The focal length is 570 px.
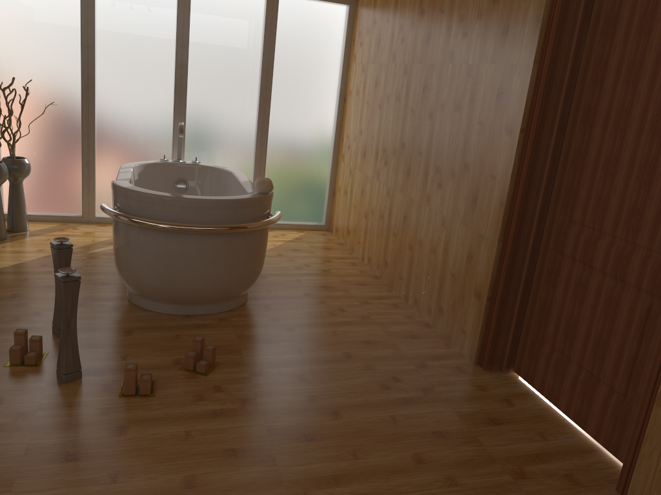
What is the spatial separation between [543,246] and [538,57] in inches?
33.7

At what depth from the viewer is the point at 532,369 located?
108 inches

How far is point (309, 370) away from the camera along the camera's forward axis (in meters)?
2.70

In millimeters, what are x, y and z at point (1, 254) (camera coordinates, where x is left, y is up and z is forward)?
(2152, -44, 3746)

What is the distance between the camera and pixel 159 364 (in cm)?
260

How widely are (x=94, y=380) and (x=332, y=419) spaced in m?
1.01

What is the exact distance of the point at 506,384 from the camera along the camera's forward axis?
2.78 meters

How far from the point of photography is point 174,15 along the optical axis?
4447 mm

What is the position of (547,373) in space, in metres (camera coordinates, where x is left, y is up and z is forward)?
(-1.00, -0.58, 2.64)

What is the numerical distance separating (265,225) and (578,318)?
1574 millimetres

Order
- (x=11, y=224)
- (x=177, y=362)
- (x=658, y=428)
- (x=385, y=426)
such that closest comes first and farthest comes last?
1. (x=658, y=428)
2. (x=385, y=426)
3. (x=177, y=362)
4. (x=11, y=224)

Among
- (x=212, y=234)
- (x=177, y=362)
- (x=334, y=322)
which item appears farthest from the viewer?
(x=334, y=322)

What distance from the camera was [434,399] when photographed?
8.42 ft

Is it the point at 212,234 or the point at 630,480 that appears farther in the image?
the point at 212,234

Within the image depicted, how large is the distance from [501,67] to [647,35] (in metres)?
0.72

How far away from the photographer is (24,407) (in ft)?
7.12

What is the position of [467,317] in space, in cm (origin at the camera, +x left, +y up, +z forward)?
(-72, -37, 303)

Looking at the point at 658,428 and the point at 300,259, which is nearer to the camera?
the point at 658,428

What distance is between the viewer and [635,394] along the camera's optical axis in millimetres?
2170

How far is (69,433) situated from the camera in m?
2.05

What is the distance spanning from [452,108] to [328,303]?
1.37 metres

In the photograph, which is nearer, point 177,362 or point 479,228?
point 177,362

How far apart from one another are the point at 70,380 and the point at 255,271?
1.15 metres
